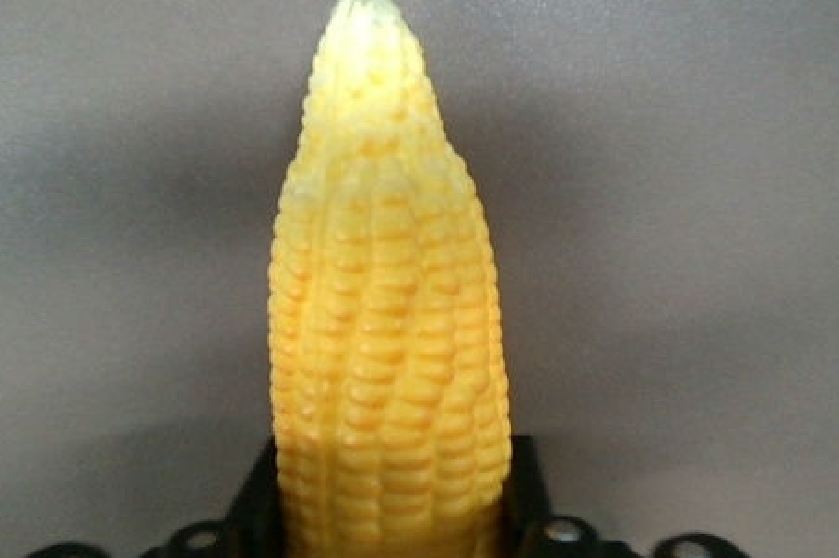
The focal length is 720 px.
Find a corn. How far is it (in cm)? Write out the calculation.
Location: (384, 317)
Edges: (271, 325), (499, 317)
Apparent span = sqrt((499 - 271)**2 + (325 - 317)**2) = 228 px
Real span ~ 4.0 cm
Distance from the camera = focal length * real span / apparent span = 720 * 4.0 / 228 = 12.6 cm
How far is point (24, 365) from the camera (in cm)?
15.5
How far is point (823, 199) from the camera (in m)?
0.149
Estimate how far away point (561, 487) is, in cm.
16.2
